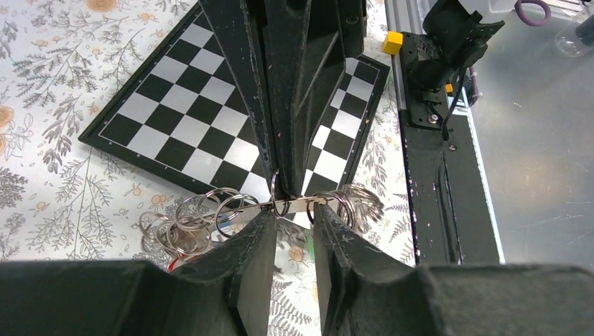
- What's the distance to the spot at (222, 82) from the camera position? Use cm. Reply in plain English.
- The spot at (222, 82) sits 42.3 centimetres from the camera.
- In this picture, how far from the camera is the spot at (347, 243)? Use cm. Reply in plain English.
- Measured from the camera, the spot at (347, 243) is 9.3 centimetres away.
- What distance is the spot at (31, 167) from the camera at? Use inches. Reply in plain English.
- The camera is separated from the spot at (31, 167) by 13.8 inches.
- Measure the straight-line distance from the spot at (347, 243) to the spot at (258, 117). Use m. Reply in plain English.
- The spot at (347, 243) and the spot at (258, 117) sit about 0.062 metres from each other.
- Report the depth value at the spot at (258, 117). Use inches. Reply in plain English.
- In this image, the depth of the spot at (258, 117) is roughly 4.9 inches.
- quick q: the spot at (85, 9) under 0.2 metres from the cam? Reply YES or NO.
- NO
